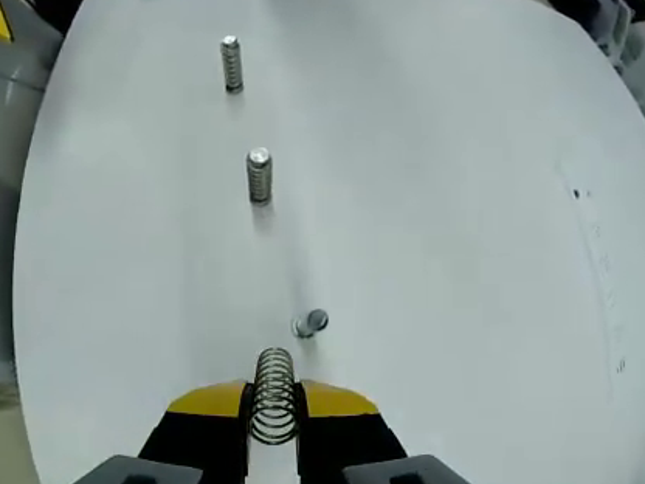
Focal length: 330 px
spatial distance the bare pin at column 312, row 323 to point column 250, row 456: 11 cm.
camera-to-bare pin at column 312, row 323 distance: 16 cm.
depth reading for point column 104, row 255: 21 cm.
nearer of point column 93, row 87 and point column 81, row 453: Point column 81, row 453.
